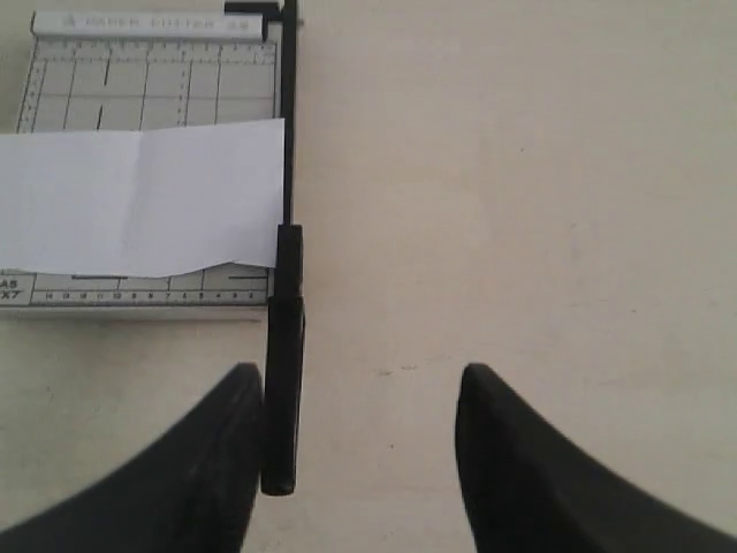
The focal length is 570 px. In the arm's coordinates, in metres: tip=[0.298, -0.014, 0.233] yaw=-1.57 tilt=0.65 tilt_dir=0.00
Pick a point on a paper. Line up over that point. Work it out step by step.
Paper: pixel (139, 196)
Spot straight below the gripper: (353, 423)
Offset right in the picture ≈ -0.141 m
Offset up in the picture ≈ 0.139 m
Picture right, in the arm's axes = (cos(yaw), sin(yaw)) = (cos(-1.57), sin(-1.57)) = (0.001, -1.000)
Picture up, in the arm's axes = (-sin(yaw), cos(yaw)) = (1.000, 0.001)
Move = offset right × picture right + offset up × picture up = -0.141 × (0.001, -1.000) + 0.139 × (1.000, 0.001) = (0.139, 0.141) m
New position = tip + move = (0.298, -0.014) + (0.139, 0.141) = (0.437, 0.127) m
Length of the move = √(0.139² + 0.141²) = 0.198 m
Lined up already (within 0.02 m)? 0.198 ≥ 0.02, so no
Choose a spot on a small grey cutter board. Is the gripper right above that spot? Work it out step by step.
Small grey cutter board: pixel (151, 81)
Spot straight below the gripper: (353, 423)
Offset right in the picture ≈ -0.146 m
Offset up in the picture ≈ 0.228 m
Picture right, in the arm's axes = (cos(yaw), sin(yaw)) = (cos(-1.57), sin(-1.57)) = (0.001, -1.000)
Picture up, in the arm's axes = (-sin(yaw), cos(yaw)) = (1.000, 0.001)
Move = offset right × picture right + offset up × picture up = -0.146 × (0.001, -1.000) + 0.228 × (1.000, 0.001) = (0.228, 0.146) m
New position = tip + move = (0.298, -0.014) + (0.228, 0.146) = (0.526, 0.132) m
Length of the move = √(0.228² + 0.146²) = 0.271 m
Lined up (within 0.02 m)? 0.271 ≥ 0.02, so no
